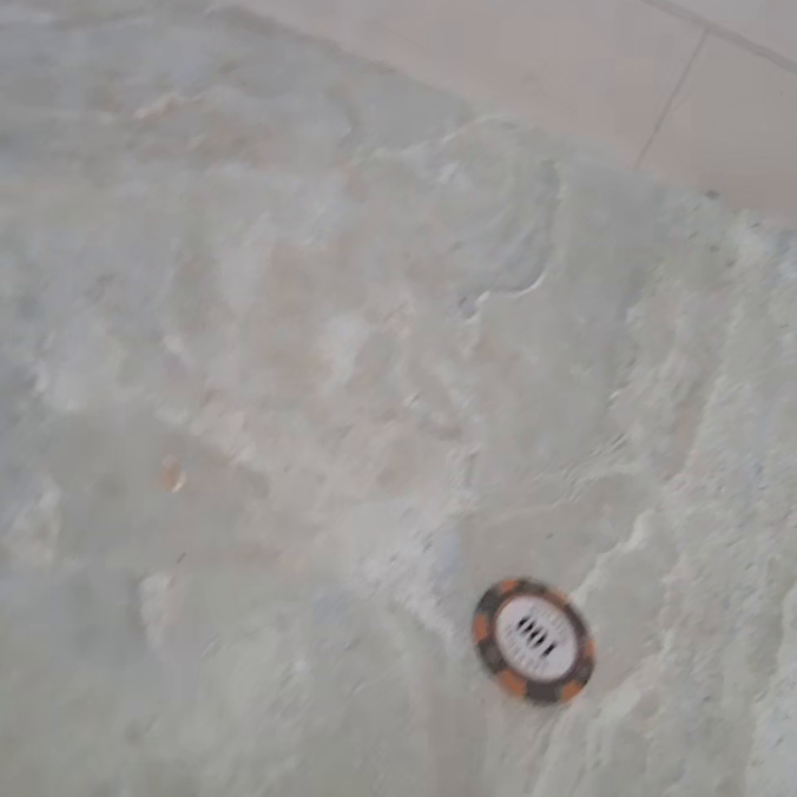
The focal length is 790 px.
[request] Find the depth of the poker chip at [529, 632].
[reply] ~0.244 meters
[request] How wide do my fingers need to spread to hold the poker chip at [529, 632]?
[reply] ~0.040 meters
